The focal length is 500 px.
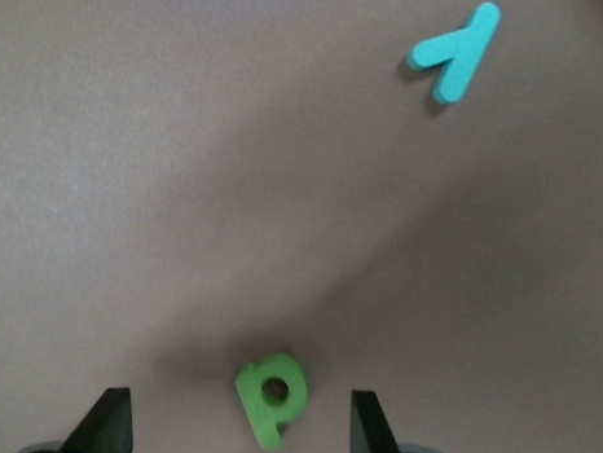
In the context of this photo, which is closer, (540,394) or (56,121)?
(56,121)

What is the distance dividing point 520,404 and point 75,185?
189 mm

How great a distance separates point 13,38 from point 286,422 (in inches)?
6.71

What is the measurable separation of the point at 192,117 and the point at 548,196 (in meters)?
0.134

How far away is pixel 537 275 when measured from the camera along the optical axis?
0.193 meters

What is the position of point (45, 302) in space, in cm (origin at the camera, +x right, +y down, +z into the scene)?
(-9.4, 2.8, 17.8)

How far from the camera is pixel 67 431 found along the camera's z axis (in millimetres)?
185

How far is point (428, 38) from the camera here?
17.9 centimetres

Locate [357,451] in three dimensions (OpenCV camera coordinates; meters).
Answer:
(0.016, 0.062, 0.139)

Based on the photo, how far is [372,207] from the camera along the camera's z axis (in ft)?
0.605

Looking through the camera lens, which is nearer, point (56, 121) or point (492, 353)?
point (56, 121)

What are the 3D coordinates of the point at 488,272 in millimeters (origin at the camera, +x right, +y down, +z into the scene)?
(70, 17, 192)

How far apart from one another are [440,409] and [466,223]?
0.074m

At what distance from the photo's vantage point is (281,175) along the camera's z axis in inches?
7.09

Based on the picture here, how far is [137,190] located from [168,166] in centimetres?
1.4

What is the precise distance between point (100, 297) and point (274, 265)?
2.56 inches

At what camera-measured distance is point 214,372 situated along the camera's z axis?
0.187 meters

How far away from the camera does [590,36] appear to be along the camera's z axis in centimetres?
18.3

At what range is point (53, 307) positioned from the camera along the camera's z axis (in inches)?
7.04

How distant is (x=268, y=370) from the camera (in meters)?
0.181
